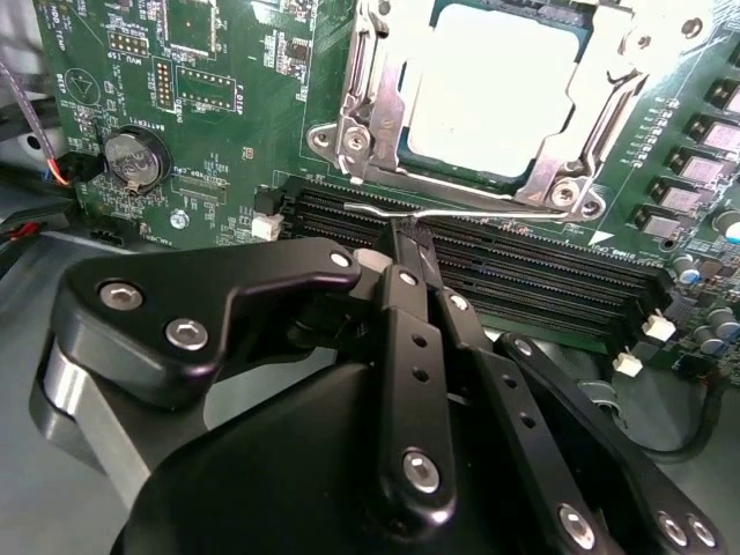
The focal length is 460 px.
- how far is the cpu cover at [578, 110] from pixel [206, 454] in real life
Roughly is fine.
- ~13 cm
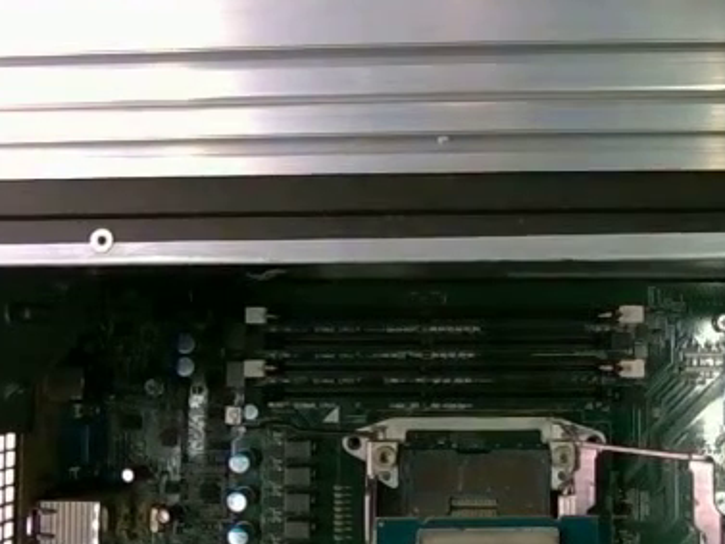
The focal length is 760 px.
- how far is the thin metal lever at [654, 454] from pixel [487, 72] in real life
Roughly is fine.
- ~17 cm
